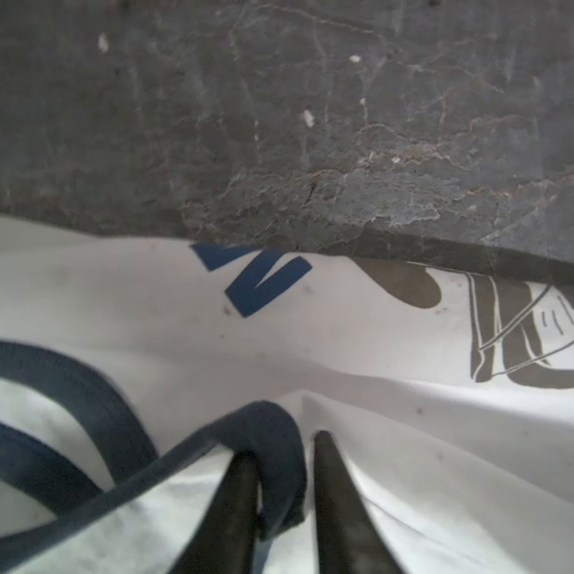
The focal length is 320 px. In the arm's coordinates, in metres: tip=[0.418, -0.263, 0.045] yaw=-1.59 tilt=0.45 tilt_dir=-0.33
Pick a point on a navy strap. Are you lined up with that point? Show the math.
Navy strap: pixel (258, 429)
Going straight down, the gripper lands at: (284, 461)
Offset right in the picture: about -0.008 m
Offset up in the picture: about 0.011 m
Picture right, in the arm's axes = (cos(yaw), sin(yaw)) = (cos(-1.59), sin(-1.59)) = (-0.019, -1.000)
Picture up, in the arm's axes = (-sin(yaw), cos(yaw)) = (1.000, -0.019)
Move = offset right * picture right + offset up * picture up = -0.008 * (-0.019, -1.000) + 0.011 * (1.000, -0.019) = (0.011, 0.008) m
Goal = tip + move = (0.418, -0.263) + (0.011, 0.008) = (0.429, -0.255) m
Length of the move = sqrt(0.011^2 + 0.008^2) = 0.014 m
Lined up (within 0.02 m)? 0.014 < 0.02, so yes
